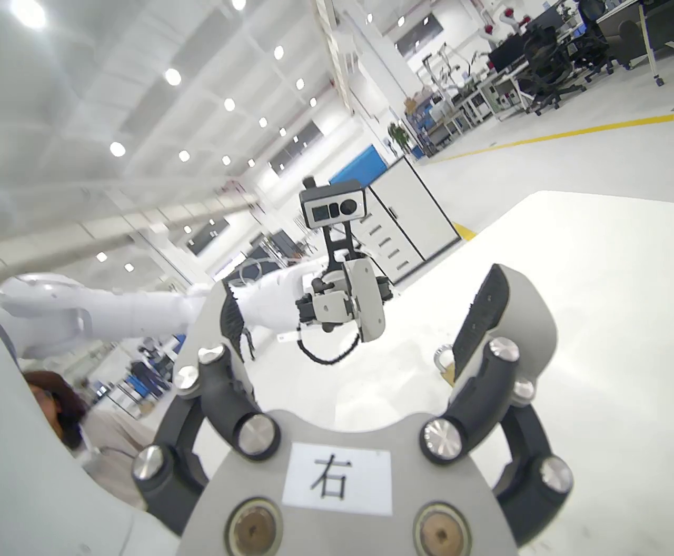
Input: What is the depth value of pixel [436, 213]?
Output: Close to 2.16 metres.
Input: What distance separates pixel [382, 177] from the camera?
Output: I'd estimate 2.10 metres.
Input: What's the distance from my viewpoint to pixel [90, 73]?
Output: It's roughly 2.39 metres from the lens.
Input: Compute the depth of pixel [134, 306] in camera coordinates.
Output: 0.46 metres, roughly.
Input: Please give distance of pixel [509, 19] from pixel [523, 59].
Output: 1.83 metres
Input: Compute the norm of the vector from pixel [134, 306] to pixel [436, 213].
Output: They're about 2.15 metres apart.
Input: Camera distance of pixel [523, 59]?
Output: 3.57 metres or so.
